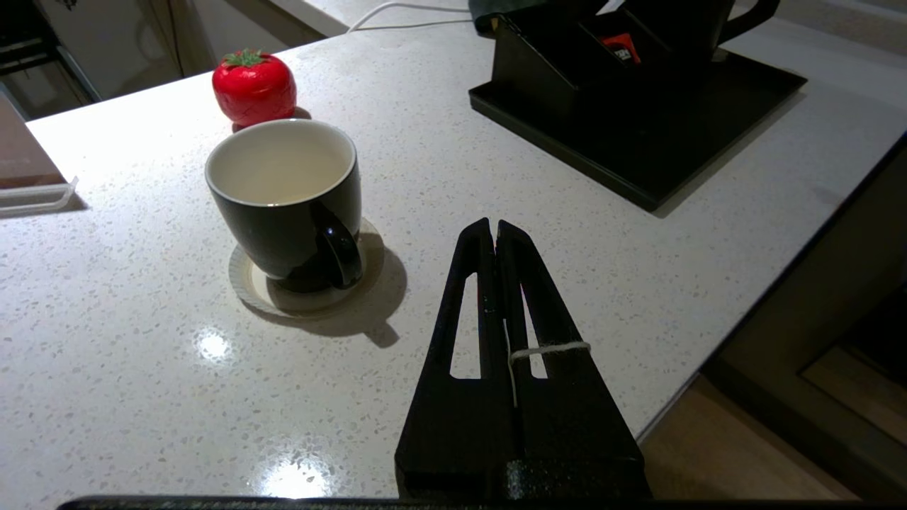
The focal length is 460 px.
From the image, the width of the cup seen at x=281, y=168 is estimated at 8.4 cm.
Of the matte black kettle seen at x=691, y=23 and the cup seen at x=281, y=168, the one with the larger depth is the matte black kettle.
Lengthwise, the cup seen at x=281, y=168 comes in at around 11.8 cm.
